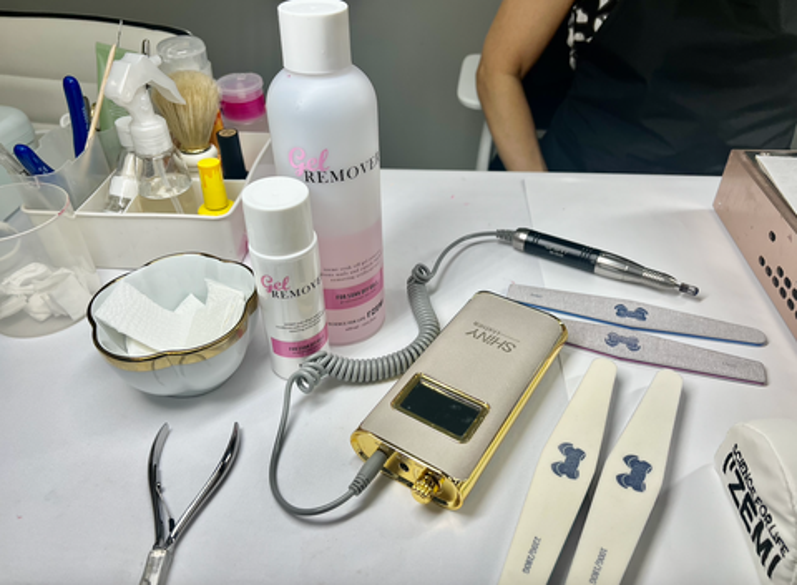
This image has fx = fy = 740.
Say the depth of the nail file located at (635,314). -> 0.541 metres
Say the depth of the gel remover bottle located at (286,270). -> 0.438 metres
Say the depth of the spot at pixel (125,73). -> 0.517 metres
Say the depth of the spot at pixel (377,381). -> 0.501 metres
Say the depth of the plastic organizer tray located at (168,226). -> 0.553 metres
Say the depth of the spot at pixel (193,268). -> 0.508 metres
